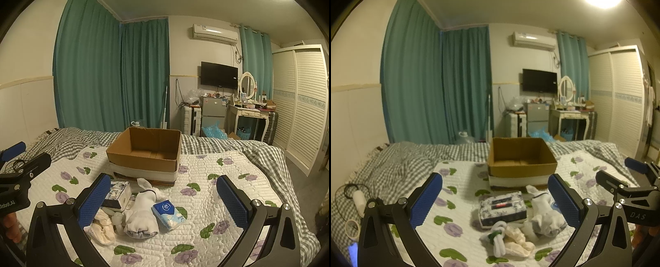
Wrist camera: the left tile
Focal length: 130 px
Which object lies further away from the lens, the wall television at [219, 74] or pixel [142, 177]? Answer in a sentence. From the camera's viewpoint, the farther of the wall television at [219, 74] and pixel [142, 177] is the wall television at [219, 74].
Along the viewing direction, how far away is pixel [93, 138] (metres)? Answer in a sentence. Measured from the camera, pixel [93, 138] is 0.679 metres away.
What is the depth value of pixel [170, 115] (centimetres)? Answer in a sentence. In this image, the depth of pixel [170, 115] is roughly 232.3 centimetres.
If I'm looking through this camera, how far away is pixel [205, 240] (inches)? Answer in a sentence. The camera sees pixel [205, 240] at a depth of 7.8 inches.
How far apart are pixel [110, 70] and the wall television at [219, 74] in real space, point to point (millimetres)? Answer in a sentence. The actual distance between pixel [110, 70] and the wall television at [219, 74] is close to 1842 millimetres.
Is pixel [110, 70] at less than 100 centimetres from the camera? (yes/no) No.
